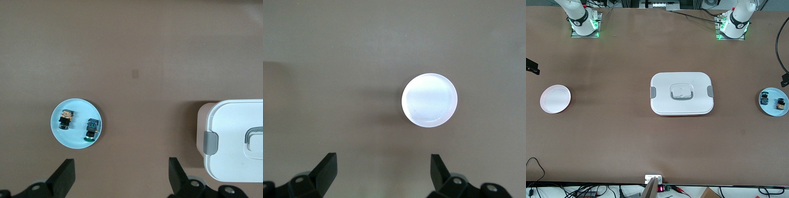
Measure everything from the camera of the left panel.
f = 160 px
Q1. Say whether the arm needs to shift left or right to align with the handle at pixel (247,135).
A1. right

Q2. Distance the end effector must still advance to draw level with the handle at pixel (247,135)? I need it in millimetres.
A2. 267 millimetres

